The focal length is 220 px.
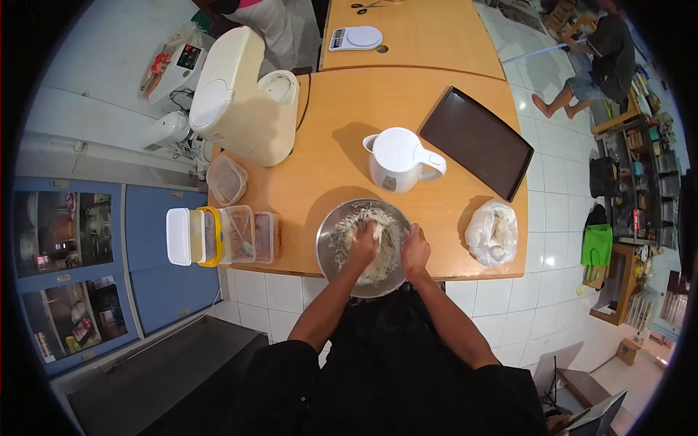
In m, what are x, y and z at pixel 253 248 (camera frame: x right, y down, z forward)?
(-0.294, 0.066, 0.610)

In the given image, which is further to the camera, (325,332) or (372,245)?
(372,245)

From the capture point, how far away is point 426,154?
44.0 cm

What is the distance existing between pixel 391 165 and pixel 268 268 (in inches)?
20.07

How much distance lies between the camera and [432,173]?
626 mm

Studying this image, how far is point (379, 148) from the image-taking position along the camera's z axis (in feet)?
1.50

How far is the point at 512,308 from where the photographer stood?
1.23m

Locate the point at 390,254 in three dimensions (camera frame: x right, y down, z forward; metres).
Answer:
(0.111, 0.085, 0.663)

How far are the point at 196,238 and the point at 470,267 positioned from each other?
82.4 centimetres

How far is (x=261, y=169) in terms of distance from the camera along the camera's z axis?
715 mm

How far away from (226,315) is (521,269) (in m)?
2.04

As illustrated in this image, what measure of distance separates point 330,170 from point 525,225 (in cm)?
67.9

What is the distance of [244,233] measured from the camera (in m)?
0.62

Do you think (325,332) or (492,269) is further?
(492,269)

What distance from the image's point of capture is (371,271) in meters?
0.66

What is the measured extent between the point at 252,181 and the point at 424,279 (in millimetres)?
635

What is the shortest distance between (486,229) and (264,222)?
0.65m

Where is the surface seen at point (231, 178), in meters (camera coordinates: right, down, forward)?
(-0.423, -0.168, 0.683)

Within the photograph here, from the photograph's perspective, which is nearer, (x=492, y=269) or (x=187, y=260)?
(x=187, y=260)

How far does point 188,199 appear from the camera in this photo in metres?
1.16

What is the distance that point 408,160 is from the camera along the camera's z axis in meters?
0.45
